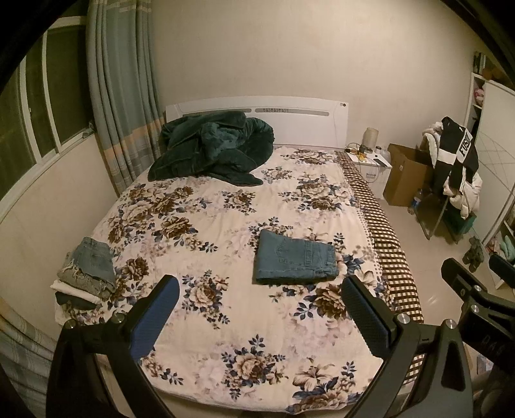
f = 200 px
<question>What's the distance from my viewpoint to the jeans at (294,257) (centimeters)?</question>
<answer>The jeans at (294,257) has a depth from the camera of 76.0 centimeters.</answer>
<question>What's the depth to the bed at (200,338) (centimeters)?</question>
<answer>From the lens, the bed at (200,338) is about 57.9 centimeters away.</answer>
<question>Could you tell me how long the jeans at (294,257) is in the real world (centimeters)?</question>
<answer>The actual length of the jeans at (294,257) is close to 33.6 centimeters.</answer>
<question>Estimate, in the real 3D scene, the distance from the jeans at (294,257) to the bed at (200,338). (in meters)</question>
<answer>Straight-line distance, the jeans at (294,257) to the bed at (200,338): 0.472 meters.</answer>
